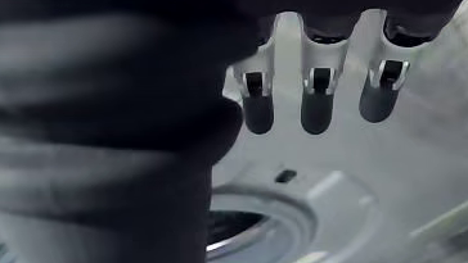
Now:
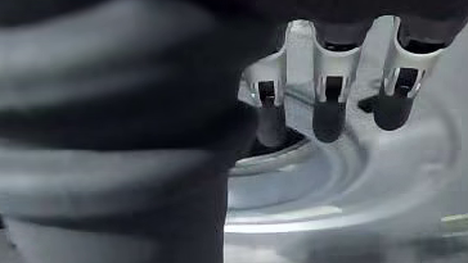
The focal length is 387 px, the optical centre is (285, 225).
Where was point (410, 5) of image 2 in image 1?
on the gripper
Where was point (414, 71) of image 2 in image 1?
on the gripper
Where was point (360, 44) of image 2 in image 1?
on the gripper
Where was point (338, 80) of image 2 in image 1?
on the gripper
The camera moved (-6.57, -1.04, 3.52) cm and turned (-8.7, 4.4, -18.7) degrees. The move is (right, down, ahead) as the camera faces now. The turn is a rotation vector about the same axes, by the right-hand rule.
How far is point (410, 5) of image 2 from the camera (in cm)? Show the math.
Match in image 1: it moves with the camera, so can't triangulate
Depth by eye: about 6.2 cm
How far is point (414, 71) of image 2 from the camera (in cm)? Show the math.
Match in image 1: it moves with the camera, so can't triangulate
Depth by eye: about 11.0 cm
